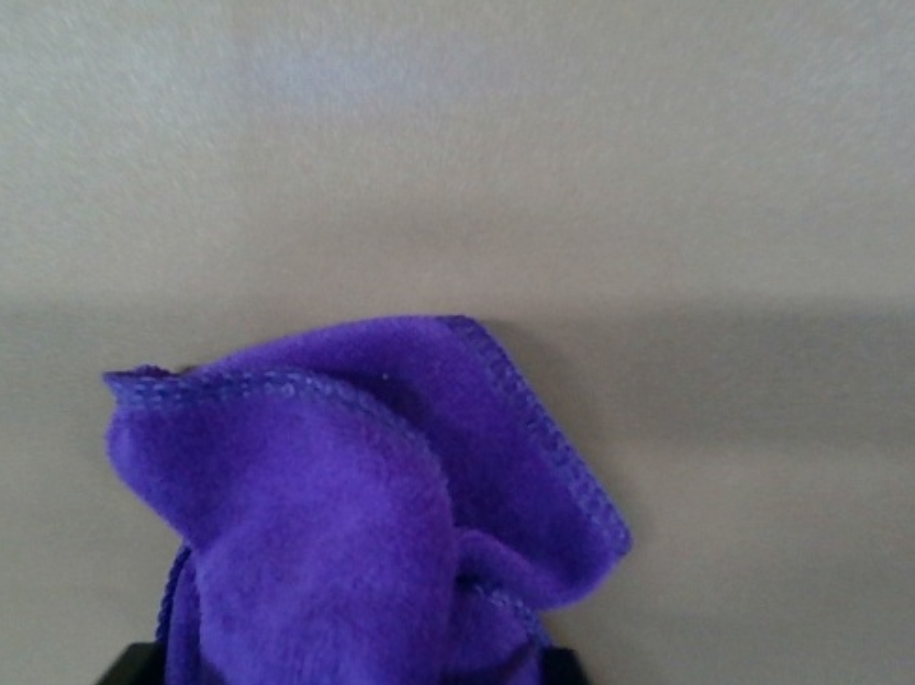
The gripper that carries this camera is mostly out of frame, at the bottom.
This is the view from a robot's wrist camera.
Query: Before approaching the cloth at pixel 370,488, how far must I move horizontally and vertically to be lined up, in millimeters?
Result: 4 mm to the right / 49 mm up
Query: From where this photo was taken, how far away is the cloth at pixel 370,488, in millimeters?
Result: About 130 mm
